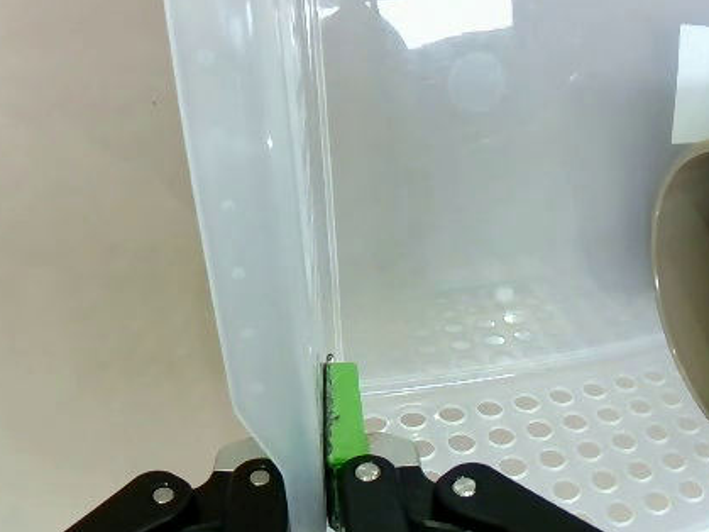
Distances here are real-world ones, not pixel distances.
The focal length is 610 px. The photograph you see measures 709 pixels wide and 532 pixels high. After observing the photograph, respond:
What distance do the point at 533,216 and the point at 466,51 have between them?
2.74 inches

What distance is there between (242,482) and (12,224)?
6.41 inches

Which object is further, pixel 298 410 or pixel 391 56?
pixel 391 56

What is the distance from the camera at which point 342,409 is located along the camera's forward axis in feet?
0.403

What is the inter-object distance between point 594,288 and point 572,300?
0.036ft

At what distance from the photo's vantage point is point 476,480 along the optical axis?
100mm

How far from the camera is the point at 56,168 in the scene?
202 mm

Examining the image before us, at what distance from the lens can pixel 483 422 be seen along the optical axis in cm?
22.3

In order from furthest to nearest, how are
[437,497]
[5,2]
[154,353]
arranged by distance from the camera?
[154,353]
[5,2]
[437,497]

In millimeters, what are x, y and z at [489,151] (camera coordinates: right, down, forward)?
(50, -41, 216)

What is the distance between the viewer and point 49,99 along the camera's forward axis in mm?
190

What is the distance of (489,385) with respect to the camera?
0.245 meters

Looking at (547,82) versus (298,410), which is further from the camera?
(547,82)

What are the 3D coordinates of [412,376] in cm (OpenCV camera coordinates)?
(2.4, 4.5, 24.7)

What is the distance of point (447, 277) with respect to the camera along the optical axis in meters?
0.238

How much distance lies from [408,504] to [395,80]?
0.471 ft

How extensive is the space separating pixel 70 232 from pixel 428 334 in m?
0.145

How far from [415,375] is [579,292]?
0.077m

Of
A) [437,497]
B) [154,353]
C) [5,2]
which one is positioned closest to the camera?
[437,497]

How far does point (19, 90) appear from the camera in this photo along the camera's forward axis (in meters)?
0.187

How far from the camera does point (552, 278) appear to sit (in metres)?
0.245

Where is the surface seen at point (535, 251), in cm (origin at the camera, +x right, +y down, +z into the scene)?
(7.2, -0.5, 23.8)
